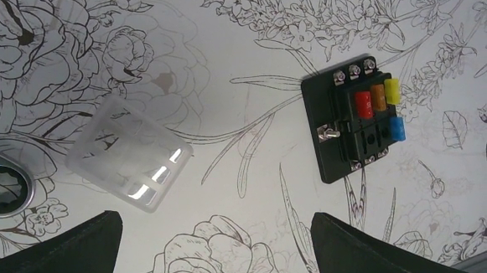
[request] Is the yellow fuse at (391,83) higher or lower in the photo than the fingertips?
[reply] Higher
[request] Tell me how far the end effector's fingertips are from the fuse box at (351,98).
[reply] 0.157 m
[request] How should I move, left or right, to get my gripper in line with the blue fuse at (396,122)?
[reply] Right
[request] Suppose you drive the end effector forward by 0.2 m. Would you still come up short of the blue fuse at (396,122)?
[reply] No
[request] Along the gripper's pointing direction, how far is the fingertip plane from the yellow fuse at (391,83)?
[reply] 0.128 m
